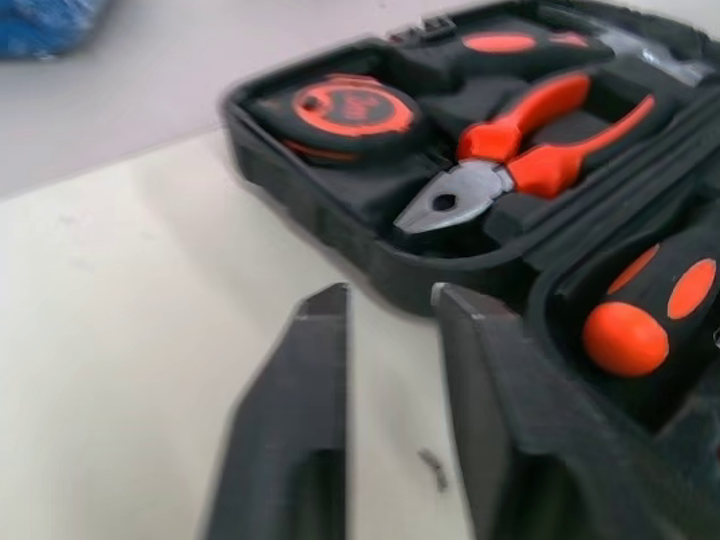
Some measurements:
Prompt: Roughly how much farther back than the spot at (660, 441) is the spot at (469, 102)? Answer in a sentence.
Response: The camera's distance to the spot at (469, 102) is greater than its distance to the spot at (660, 441) by 10.3 centimeters.

Prompt: Depth reading at the spot at (233, 440)? Answer in a sentence.
Response: From the viewpoint of this photo, the spot at (233, 440) is 6.6 centimeters away.

Prompt: Which of the spot at (354, 81) and the spot at (687, 197) is at the front, depth-wise? Answer in a sentence.
Response: Out of the spot at (354, 81) and the spot at (687, 197), closest to the camera is the spot at (687, 197).

